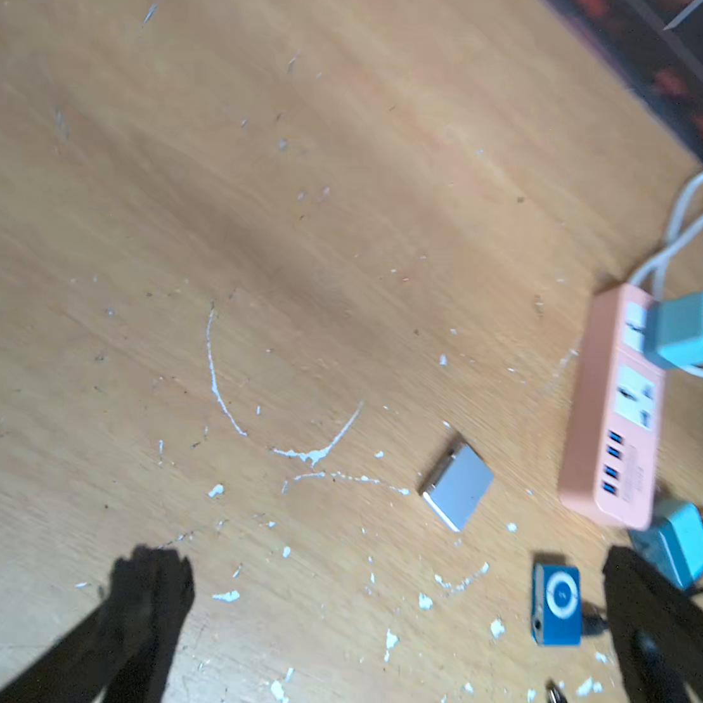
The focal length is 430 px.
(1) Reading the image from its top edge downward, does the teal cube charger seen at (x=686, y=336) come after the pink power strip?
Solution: no
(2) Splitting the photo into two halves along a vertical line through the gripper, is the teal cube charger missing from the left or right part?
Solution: left
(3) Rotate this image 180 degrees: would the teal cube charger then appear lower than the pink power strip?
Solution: yes
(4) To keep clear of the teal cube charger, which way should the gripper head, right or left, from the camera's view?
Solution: left
